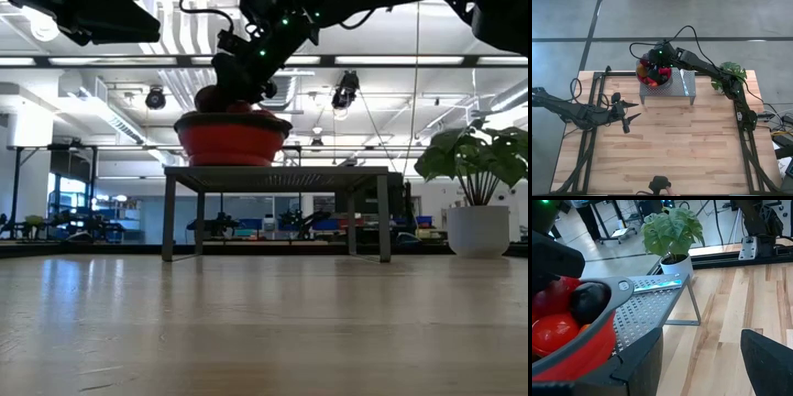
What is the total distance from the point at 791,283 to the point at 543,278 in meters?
0.53

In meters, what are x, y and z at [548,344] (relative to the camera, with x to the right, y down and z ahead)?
(-0.124, 0.052, 0.244)

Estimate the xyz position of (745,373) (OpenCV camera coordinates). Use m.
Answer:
(0.146, 0.134, 0.360)

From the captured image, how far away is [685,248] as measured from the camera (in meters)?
0.54

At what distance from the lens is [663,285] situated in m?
0.41

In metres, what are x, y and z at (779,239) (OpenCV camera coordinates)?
(0.419, -0.212, 0.729)

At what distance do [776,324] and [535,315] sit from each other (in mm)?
421

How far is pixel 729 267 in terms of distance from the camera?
675 mm

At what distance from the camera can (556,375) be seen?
0.733ft

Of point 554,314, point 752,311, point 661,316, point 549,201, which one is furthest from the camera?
point 752,311

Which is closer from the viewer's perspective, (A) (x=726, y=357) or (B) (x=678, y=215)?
(A) (x=726, y=357)

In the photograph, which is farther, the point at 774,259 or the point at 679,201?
the point at 679,201

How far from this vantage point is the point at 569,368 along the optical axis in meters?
0.23

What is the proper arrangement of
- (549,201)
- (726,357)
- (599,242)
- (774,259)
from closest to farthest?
1. (549,201)
2. (726,357)
3. (774,259)
4. (599,242)

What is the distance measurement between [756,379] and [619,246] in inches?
171.20

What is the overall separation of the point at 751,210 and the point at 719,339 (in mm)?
331

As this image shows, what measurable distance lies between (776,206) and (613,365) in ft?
3.17

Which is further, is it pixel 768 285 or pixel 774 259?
pixel 774 259

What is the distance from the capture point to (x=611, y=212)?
4.97 m

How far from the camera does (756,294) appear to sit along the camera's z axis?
1.720 feet

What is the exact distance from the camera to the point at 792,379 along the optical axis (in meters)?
0.06

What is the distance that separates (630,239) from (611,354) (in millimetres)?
4233

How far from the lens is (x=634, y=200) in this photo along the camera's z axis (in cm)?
455.6
